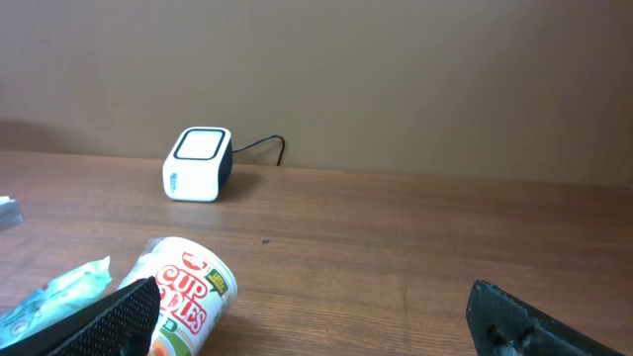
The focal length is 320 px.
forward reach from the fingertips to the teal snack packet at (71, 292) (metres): 0.150
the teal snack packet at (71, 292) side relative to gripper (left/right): left
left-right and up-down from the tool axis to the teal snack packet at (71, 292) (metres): left by 0.225 / down by 0.148
